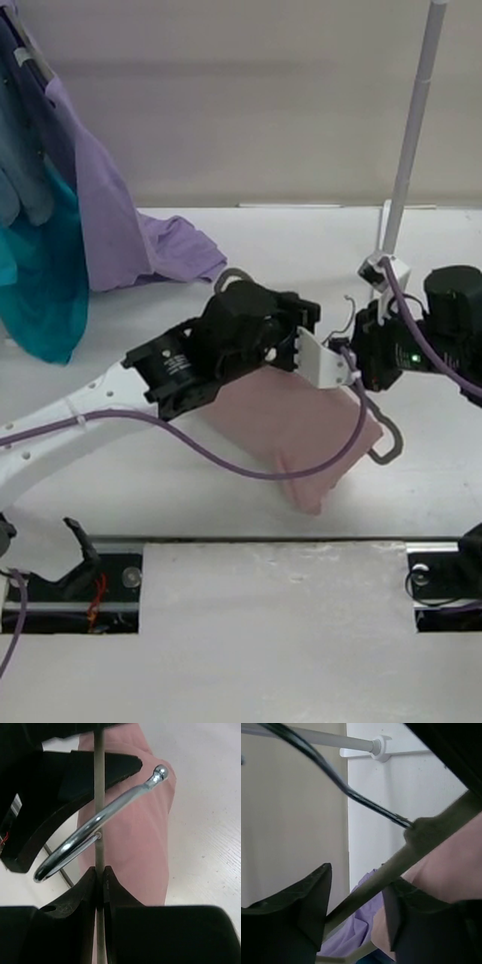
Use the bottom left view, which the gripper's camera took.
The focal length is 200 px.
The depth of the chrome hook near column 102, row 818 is 0.11 m.
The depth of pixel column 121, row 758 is 0.15 m.
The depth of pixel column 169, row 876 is 0.37 m.
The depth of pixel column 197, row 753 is 0.39 m.
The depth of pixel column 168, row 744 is 0.41 m.
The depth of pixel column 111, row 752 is 0.17 m.
